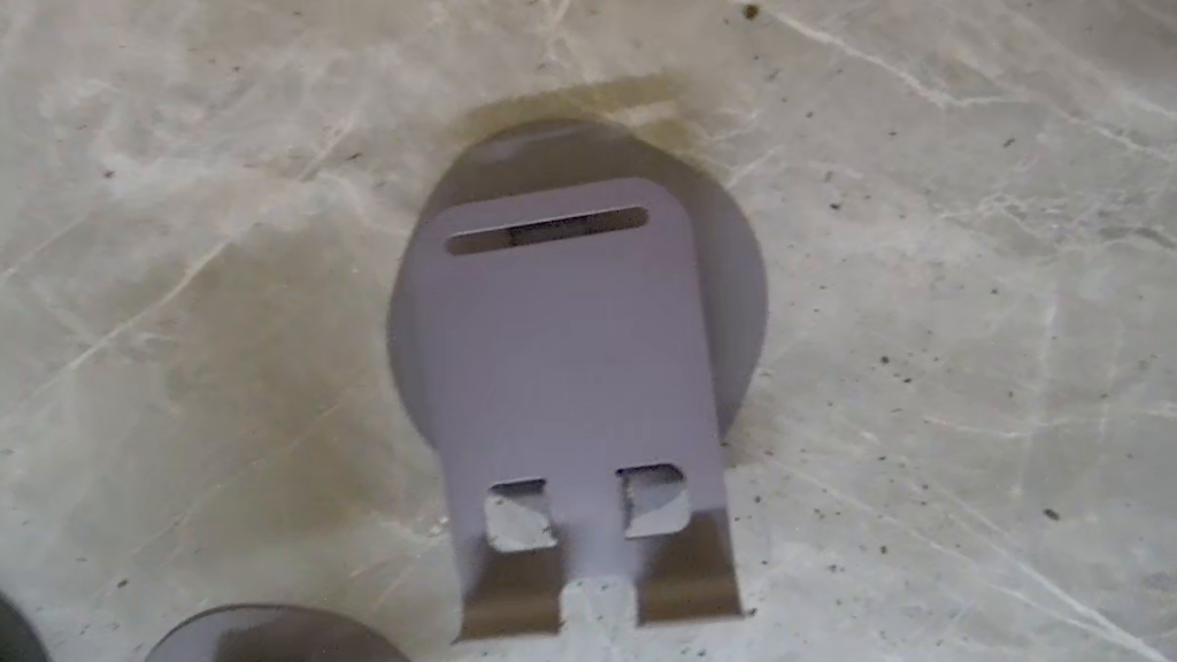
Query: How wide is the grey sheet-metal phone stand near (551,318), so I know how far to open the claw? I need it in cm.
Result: 6.3 centimetres
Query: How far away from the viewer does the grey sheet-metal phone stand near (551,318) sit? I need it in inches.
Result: 6.5 inches
